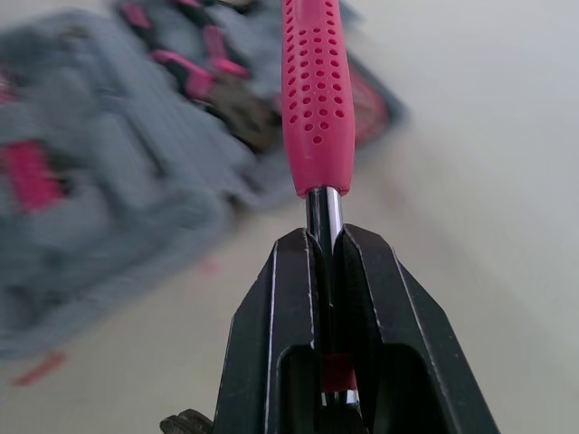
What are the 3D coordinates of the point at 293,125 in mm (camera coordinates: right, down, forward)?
(1, -28, 106)

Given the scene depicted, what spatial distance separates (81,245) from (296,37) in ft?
0.43

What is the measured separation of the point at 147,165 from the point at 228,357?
14.5 centimetres

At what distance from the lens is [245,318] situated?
0.206 feet

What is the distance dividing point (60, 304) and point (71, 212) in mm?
44

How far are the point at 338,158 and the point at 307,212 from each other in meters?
0.02

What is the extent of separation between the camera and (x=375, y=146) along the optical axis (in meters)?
0.21

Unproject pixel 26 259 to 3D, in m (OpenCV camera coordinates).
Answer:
(-0.119, 0.019, 0.158)

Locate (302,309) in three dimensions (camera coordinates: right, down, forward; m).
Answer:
(0.002, 0.016, 0.061)

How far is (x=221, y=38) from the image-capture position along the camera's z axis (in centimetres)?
23.2

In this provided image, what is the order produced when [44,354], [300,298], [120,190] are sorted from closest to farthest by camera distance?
[300,298], [44,354], [120,190]

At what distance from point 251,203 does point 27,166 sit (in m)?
0.11

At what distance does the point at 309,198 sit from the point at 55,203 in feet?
0.45

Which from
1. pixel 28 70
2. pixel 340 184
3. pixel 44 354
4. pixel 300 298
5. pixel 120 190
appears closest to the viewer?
pixel 300 298

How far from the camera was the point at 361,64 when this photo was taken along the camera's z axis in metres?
0.24

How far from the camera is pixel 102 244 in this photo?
16.3 cm

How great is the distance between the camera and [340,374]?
0.07m

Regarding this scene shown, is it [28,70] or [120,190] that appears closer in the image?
[120,190]

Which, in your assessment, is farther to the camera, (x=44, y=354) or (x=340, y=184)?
(x=44, y=354)

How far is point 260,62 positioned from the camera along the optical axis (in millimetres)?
224

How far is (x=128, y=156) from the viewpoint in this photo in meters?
0.18

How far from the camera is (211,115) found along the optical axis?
201 millimetres

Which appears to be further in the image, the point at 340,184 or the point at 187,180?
the point at 187,180
